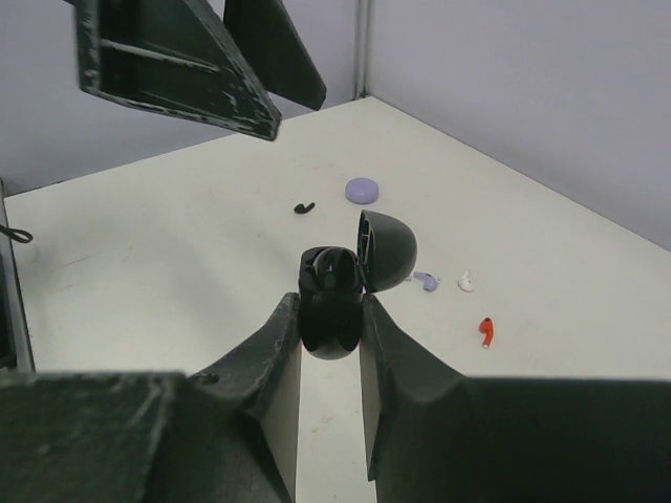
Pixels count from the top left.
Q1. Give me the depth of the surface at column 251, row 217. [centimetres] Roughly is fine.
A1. From the lens, the surface at column 251, row 217 is about 57 cm away.

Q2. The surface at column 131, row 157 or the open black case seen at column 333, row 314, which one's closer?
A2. Of the open black case seen at column 333, row 314 and the surface at column 131, row 157, the one in front from the camera's view is the open black case seen at column 333, row 314.

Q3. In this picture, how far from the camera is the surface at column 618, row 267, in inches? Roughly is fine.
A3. From where the picture was taken, the surface at column 618, row 267 is about 20 in away.

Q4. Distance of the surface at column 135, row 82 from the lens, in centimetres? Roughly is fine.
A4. From the viewpoint of this photo, the surface at column 135, row 82 is 18 cm away.

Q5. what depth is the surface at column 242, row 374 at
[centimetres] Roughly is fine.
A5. The estimated depth of the surface at column 242, row 374 from the camera is 8 cm.

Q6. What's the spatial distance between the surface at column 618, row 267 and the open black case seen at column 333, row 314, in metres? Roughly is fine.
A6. The direct distance between the surface at column 618, row 267 and the open black case seen at column 333, row 314 works out to 0.52 m.

